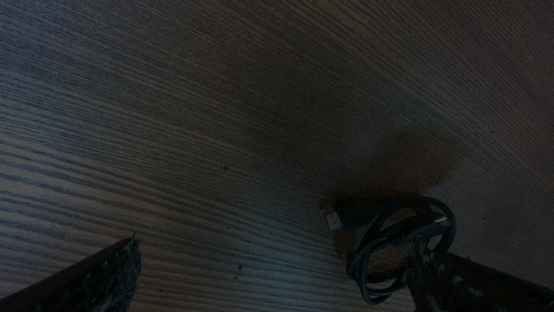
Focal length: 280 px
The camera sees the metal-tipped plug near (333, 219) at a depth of 8.4 inches.
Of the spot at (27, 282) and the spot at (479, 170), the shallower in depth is the spot at (27, 282).
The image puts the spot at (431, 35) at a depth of 7.1 inches.
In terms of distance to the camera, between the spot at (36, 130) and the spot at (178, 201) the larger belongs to the spot at (178, 201).
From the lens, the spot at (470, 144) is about 9.2 inches away.
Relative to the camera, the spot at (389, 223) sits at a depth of 9.5 inches.
